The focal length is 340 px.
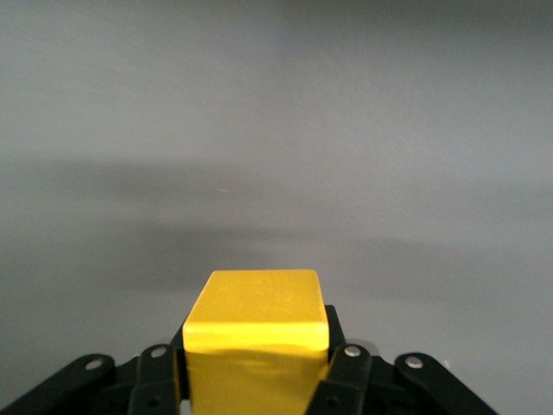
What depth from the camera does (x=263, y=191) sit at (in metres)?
0.287

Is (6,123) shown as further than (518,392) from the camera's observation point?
No

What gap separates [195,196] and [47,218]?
5.13 inches

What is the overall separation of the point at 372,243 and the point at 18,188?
309mm

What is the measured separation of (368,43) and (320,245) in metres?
0.171

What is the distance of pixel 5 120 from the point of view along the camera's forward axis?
0.263m

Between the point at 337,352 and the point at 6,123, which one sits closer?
the point at 337,352

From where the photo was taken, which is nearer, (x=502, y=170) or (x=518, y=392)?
(x=502, y=170)

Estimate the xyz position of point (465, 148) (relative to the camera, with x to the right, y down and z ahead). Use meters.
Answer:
(0.160, -0.052, 0.284)

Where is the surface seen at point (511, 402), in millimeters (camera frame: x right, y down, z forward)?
(255, 211, 362)

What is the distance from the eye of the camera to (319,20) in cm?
25.3

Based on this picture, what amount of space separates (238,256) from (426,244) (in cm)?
17.2

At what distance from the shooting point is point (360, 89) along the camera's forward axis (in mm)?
268

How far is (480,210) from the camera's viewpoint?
30.0 cm

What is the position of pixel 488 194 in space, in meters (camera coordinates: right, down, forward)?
(0.187, -0.013, 0.296)

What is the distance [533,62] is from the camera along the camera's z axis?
0.268m

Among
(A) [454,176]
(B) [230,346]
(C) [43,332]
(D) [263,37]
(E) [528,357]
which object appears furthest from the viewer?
(E) [528,357]

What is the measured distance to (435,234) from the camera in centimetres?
30.4

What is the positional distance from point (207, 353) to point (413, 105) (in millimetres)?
249

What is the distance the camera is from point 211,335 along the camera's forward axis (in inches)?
4.31

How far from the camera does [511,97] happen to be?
0.900ft

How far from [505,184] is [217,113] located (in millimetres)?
258

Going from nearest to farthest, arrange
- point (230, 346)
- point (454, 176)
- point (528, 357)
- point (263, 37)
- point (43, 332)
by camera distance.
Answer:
point (230, 346)
point (263, 37)
point (454, 176)
point (43, 332)
point (528, 357)
